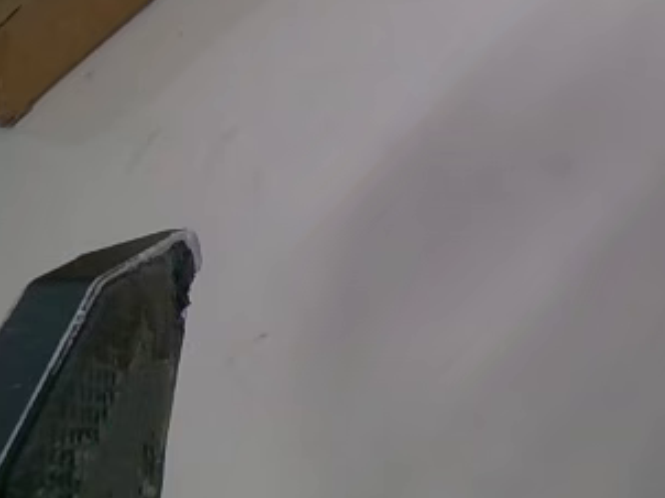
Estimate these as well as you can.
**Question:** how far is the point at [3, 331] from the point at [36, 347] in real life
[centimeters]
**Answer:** 0.4 centimeters

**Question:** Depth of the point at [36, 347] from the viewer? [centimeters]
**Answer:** 7.1 centimeters

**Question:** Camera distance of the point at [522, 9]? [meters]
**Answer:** 0.169 meters

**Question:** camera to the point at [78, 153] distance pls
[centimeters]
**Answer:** 19.6 centimeters

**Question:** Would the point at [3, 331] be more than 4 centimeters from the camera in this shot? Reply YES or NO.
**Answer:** YES

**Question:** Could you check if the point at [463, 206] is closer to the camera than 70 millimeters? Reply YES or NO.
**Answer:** NO

